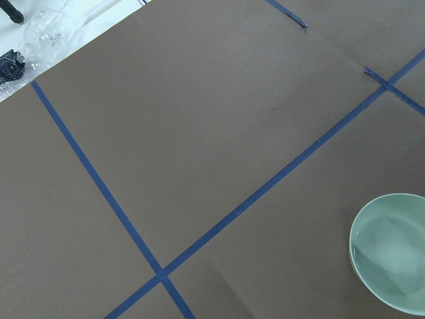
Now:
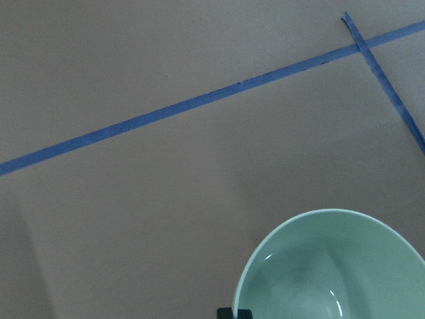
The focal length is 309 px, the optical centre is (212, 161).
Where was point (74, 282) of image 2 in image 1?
[271, 305]
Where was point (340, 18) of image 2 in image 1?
[363, 72]
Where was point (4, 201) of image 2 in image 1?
[205, 267]
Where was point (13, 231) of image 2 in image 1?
[219, 285]
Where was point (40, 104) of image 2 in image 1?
[199, 199]
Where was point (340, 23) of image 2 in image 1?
[365, 75]
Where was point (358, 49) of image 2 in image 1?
[385, 88]
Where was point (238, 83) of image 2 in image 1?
[316, 141]
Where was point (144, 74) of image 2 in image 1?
[253, 157]
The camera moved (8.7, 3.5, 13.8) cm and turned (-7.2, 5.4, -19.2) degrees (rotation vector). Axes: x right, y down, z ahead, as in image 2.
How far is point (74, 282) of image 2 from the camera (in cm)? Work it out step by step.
Match in image 1: (271, 305)
Lens distortion: small
With the camera's turn undone = (271, 305) rotated by (7.2, -5.4, 19.2) degrees = (198, 266)
Disparity in x = 198 - 74 = 124 px
Pixels from centre = 198 - 212 = -14 px
Depth = (focal length * move right - pixels from centre * move ahead) / disparity = (309 * 8.7 - (-14) * 13.8) / 124 = (2688.3 - (-193.2)) / 124 = 2881.5 / 124 = 23.2 cm
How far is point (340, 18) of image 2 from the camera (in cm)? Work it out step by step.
Match in image 1: (363, 72)
Lens distortion: small
With the camera's turn undone = (363, 72) rotated by (7.2, -5.4, 19.2) degrees = (360, 84)
Disparity in y = 84 - 18 = 66 px
Pixels from centre = 84 - 161 = -77 px
Depth = (focal length * move down - pixels from centre * move ahead) / disparity = (309 * 3.5 - (-77) * 13.8) / 66 = (1081.5 - (-1062.6)) / 66 = 2144.1 / 66 = 32.5 cm
